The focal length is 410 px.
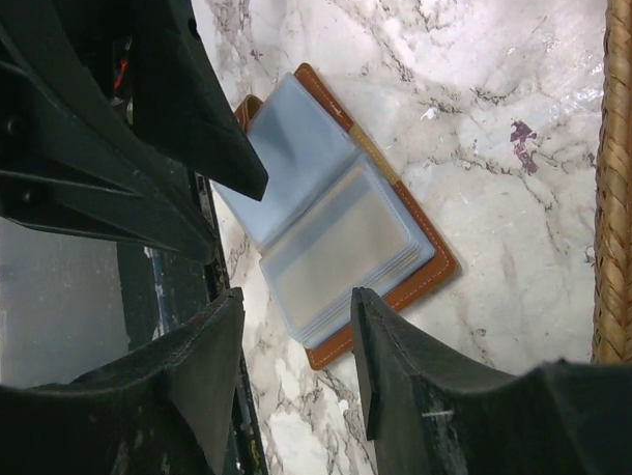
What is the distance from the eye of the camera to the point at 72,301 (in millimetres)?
460

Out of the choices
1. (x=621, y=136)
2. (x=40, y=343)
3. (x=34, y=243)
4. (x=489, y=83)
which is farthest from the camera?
(x=34, y=243)

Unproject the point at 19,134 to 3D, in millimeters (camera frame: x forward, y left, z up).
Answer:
(142, 105, 36)

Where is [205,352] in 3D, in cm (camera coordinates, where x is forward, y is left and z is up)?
(9.8, 2.7, -2.8)

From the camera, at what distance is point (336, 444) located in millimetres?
228

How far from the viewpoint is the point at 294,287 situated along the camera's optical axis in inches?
9.31

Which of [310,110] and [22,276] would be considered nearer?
[310,110]

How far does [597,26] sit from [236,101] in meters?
0.227

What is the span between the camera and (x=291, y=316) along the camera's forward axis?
23.6 centimetres

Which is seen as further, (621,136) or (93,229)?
(93,229)

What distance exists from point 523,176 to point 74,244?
1.555ft

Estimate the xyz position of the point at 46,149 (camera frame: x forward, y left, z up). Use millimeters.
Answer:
(148, 99, 32)

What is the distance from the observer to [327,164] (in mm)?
233

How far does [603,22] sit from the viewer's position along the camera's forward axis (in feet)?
0.544

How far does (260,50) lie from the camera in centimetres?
29.7

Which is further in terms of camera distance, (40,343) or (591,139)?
(40,343)

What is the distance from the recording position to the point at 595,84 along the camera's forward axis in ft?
0.543

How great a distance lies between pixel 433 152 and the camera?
0.207 m

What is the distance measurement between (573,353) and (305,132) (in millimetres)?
172

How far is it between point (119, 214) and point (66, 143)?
31mm

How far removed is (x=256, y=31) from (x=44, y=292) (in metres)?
0.437

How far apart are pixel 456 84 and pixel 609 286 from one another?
13.1cm

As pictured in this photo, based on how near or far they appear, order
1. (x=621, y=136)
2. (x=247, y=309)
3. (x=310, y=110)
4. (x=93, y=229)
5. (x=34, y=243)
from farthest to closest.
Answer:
(x=34, y=243) > (x=247, y=309) > (x=310, y=110) > (x=93, y=229) > (x=621, y=136)
